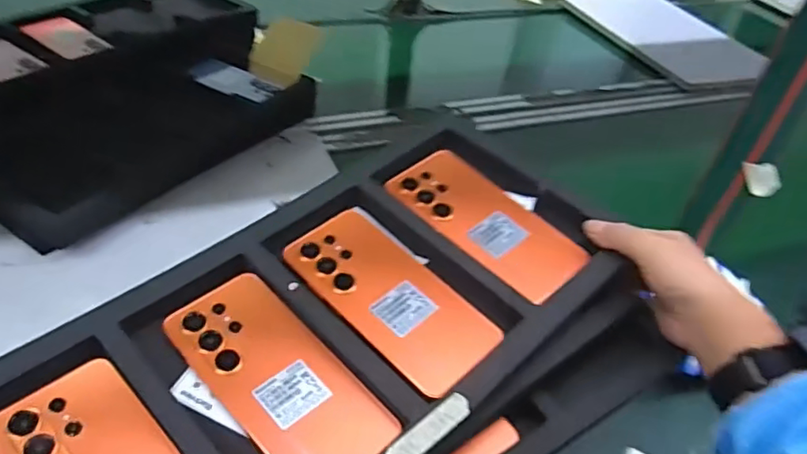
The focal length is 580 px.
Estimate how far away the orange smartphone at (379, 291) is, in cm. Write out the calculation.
Edges: (316, 226), (470, 372)
Actual size across the view ≈ 15.8 cm
Size in the image = sqrt((470 - 316)^2 + (372 - 226)^2) = 212 px
Distance from the camera = focal length * actual size / size in the image = 580 * 15.8 / 212 = 43.2 cm
